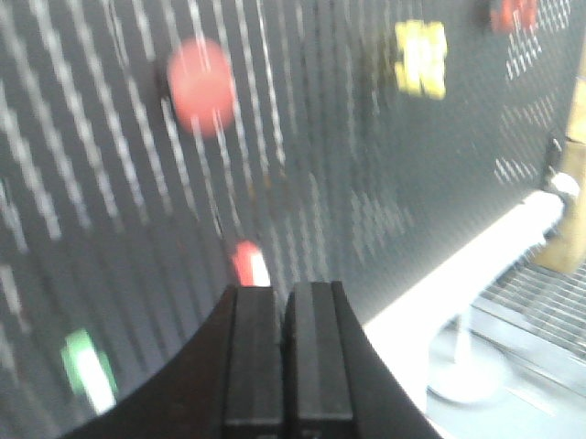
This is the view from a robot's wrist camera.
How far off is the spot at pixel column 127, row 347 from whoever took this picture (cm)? It's roughly 30 centimetres from the lens.
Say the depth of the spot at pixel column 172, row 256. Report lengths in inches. 12 inches or so.
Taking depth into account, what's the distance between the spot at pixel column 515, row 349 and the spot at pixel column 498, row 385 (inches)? They're about 5 inches apart.
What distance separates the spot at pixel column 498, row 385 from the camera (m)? Depth: 1.32 metres.
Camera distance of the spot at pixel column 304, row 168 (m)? I'd say 0.37 metres.
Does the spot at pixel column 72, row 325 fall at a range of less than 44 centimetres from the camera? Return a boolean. True
